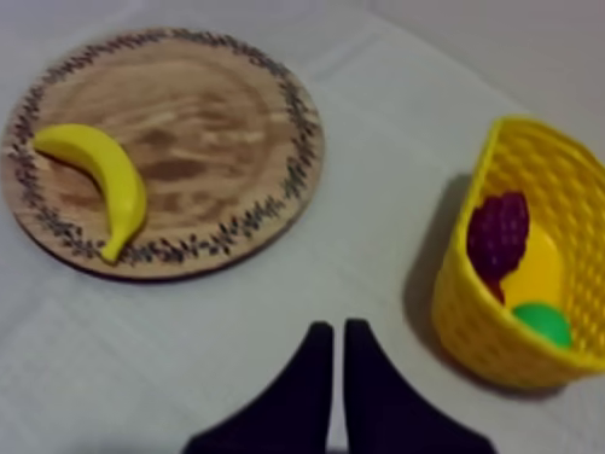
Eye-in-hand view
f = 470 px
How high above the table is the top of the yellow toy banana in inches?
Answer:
1.5
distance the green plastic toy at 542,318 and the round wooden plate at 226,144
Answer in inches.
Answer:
12.0
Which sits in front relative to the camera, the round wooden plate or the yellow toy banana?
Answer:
yellow toy banana
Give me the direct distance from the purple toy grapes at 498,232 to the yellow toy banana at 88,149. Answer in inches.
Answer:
13.4
